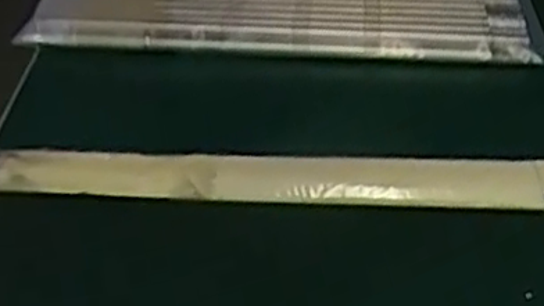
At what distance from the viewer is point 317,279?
0.380 metres

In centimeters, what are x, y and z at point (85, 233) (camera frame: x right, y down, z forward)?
(-7.5, 3.2, 36.5)

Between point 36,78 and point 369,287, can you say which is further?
point 36,78

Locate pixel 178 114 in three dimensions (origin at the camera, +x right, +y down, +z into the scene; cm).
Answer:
(-4.9, -2.0, 47.4)

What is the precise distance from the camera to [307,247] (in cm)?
37.2

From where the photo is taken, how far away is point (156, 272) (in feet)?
1.233

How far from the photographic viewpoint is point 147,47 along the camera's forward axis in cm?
45.7

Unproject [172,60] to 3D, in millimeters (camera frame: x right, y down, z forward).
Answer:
(-49, -46, 448)

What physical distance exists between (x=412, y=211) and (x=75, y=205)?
134mm

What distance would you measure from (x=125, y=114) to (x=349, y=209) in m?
0.167

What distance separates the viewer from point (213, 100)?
0.465m

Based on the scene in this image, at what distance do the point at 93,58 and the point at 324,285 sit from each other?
165mm

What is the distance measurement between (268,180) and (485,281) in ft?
0.326

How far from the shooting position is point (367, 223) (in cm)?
36.6

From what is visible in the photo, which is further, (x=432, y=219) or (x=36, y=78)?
(x=36, y=78)

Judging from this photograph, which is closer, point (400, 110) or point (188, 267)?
point (188, 267)

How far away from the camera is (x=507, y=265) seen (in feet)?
1.216

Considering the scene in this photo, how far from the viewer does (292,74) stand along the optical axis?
17.83 inches

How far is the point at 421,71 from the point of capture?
44.5 cm

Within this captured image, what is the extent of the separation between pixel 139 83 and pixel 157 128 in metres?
0.037

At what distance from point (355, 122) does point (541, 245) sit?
14.6cm
